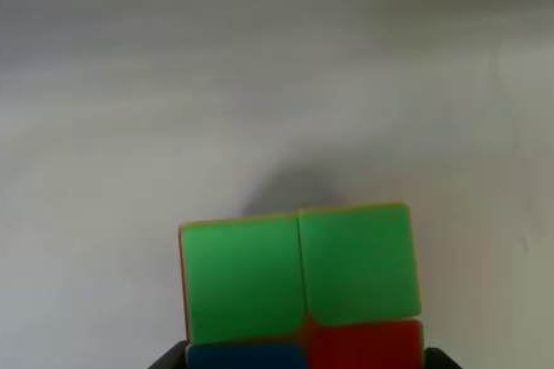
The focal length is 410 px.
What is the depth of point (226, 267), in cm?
9.9
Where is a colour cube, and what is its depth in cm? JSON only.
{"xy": [305, 352], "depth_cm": 9.5}
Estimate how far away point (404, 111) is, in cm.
16.3
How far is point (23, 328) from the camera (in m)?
0.136
